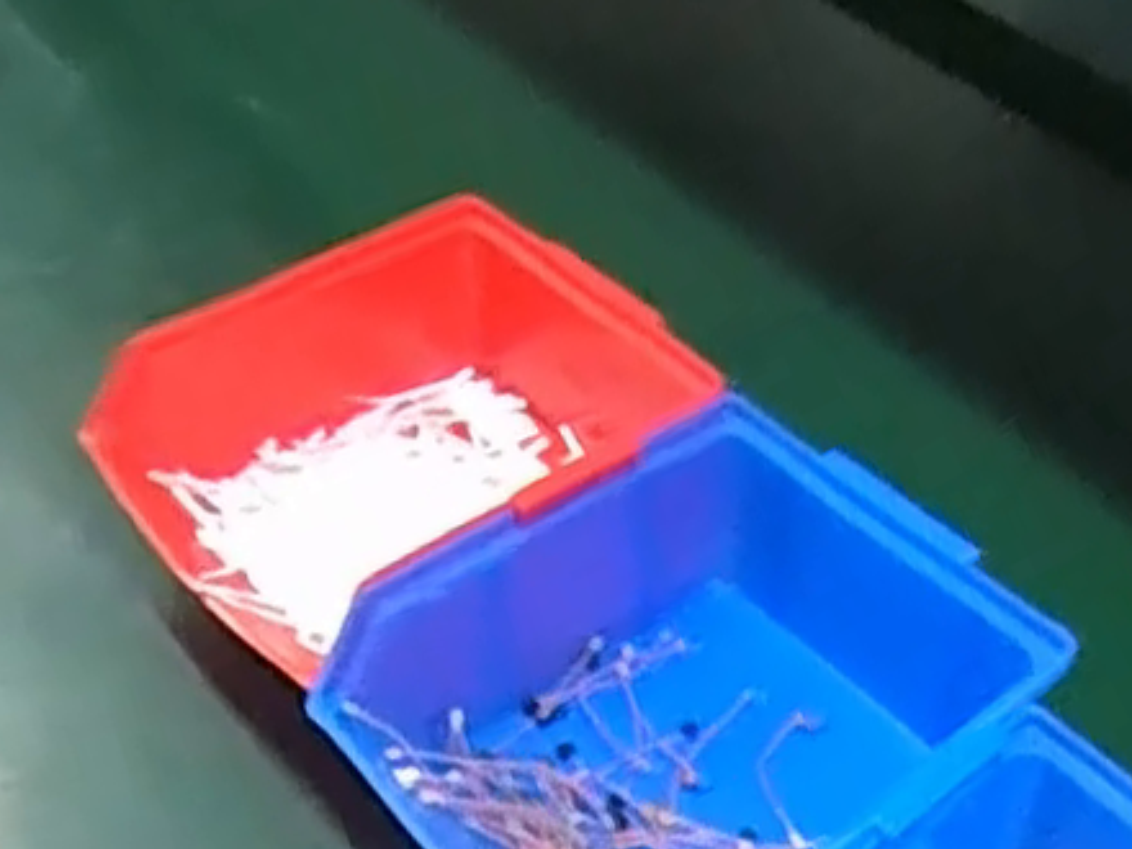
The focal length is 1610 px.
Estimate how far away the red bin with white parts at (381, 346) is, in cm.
45.0
